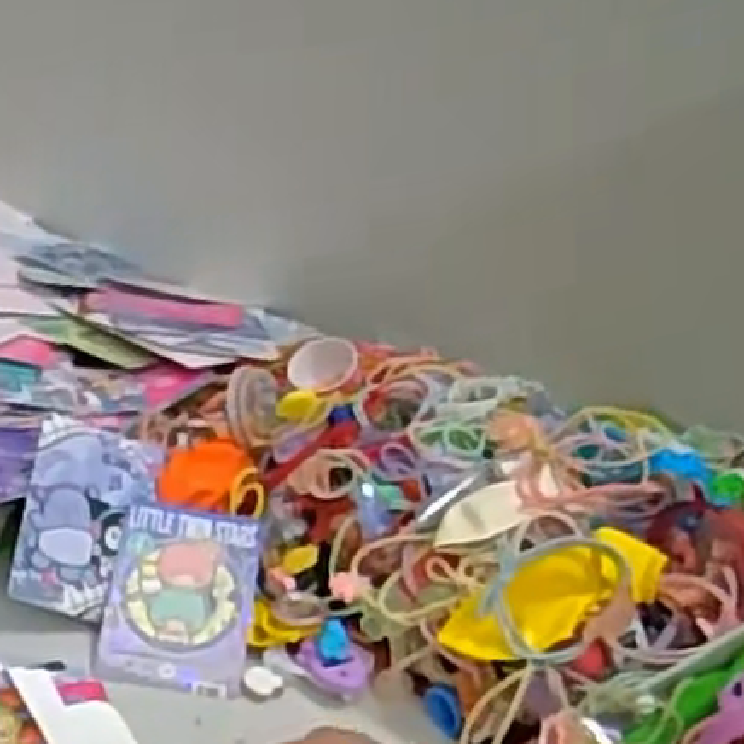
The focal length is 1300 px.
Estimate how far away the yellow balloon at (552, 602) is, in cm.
51.1
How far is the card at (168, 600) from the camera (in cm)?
57.2
